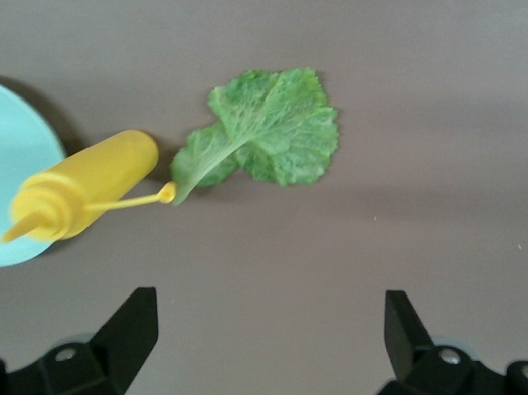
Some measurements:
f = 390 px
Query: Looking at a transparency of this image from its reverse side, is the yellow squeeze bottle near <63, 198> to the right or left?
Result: right
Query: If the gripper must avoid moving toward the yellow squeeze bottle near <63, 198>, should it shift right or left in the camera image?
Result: right
